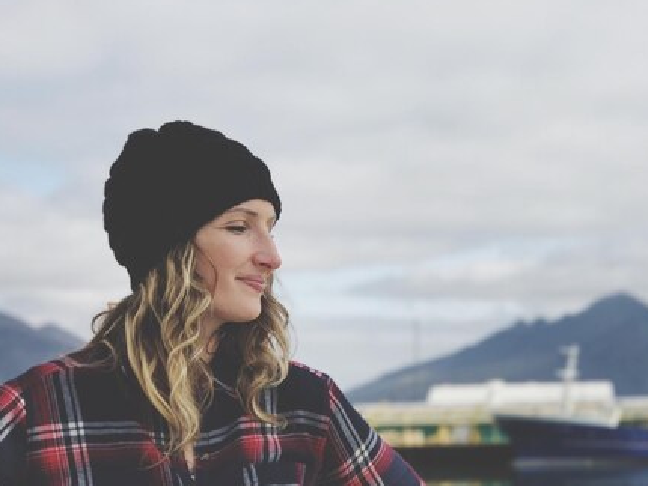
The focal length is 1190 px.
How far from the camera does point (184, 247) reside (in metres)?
1.53

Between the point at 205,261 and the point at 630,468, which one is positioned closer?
the point at 205,261

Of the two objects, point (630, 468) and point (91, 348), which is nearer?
point (91, 348)

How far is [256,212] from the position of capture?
1.57 meters

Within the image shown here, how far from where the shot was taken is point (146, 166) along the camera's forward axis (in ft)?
5.04

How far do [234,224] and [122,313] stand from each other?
19 cm

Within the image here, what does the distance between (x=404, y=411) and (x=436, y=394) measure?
1415cm

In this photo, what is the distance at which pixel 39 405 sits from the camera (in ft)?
4.85

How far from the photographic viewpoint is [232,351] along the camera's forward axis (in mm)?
1584

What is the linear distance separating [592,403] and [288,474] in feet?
176

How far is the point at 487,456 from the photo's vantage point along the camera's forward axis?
131ft

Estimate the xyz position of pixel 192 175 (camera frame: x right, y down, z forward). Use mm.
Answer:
(-168, -86, 1523)

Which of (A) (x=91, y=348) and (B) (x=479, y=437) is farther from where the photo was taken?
(B) (x=479, y=437)

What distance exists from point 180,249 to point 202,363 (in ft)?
0.50

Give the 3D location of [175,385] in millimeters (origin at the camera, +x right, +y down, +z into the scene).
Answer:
(-182, 176, 1461)

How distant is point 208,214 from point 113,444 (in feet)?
1.03

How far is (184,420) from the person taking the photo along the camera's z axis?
58.0 inches

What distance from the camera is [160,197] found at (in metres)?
1.52

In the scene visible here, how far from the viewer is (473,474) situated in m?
38.7

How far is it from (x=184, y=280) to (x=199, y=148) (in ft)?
0.58

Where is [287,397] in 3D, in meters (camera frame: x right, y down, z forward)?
(-0.05, 0.21, 1.58)
